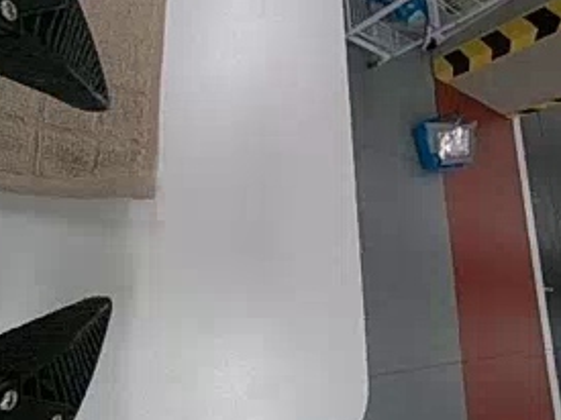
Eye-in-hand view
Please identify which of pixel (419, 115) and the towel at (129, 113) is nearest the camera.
The towel at (129, 113)
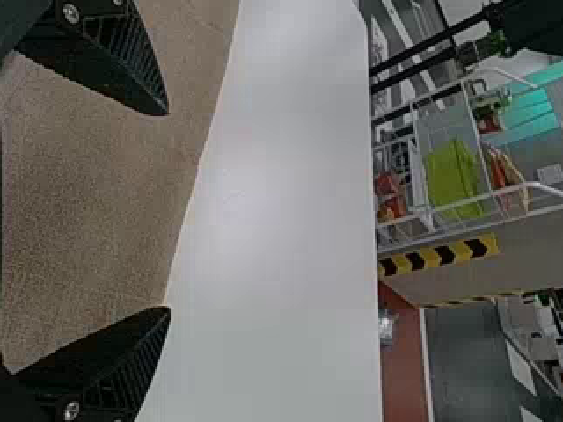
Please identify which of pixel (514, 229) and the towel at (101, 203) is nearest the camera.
The towel at (101, 203)
